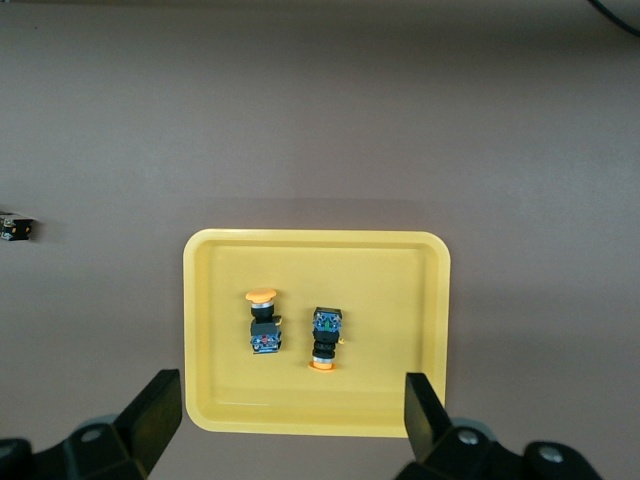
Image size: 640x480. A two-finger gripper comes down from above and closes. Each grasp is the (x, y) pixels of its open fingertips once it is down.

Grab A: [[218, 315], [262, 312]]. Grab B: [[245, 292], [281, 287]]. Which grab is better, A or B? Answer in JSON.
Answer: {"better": "B", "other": "finger_hits_object"}

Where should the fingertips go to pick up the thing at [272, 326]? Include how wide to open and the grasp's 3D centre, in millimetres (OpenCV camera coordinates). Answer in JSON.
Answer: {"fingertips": [[246, 319], [290, 317]], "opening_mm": 58, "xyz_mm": [-71, 101, 507]}

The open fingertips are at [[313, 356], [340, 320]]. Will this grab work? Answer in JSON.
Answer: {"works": false, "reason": "too_narrow"}

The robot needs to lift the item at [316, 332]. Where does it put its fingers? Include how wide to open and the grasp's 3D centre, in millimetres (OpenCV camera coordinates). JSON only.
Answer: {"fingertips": [[305, 335], [350, 338]], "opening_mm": 60, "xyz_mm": [7, 125, 506]}

